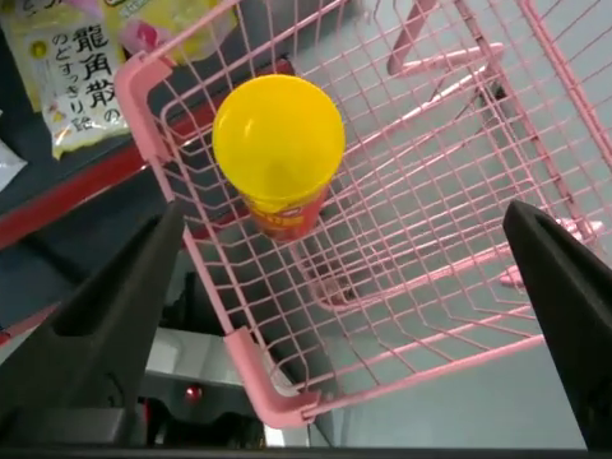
[request] Depth of the surface at column 89, row 400 from the viewer (cm)?
[reply] 6.9
[request] what depth is the surface at column 91, row 233 at
I need it in cm.
[reply] 97.1
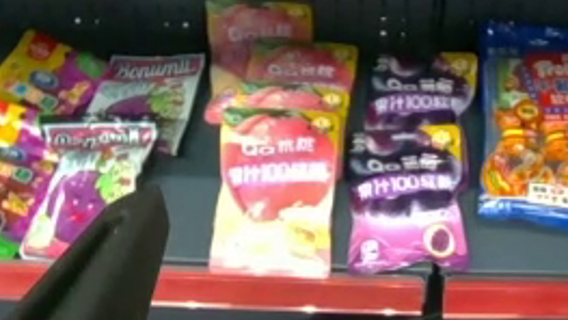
[request] Depth of the surface at column 448, row 111 from the viewer (cm)?
[reply] 70.4
[request] what depth is the surface at column 417, row 120 at
I need it in cm.
[reply] 70.4
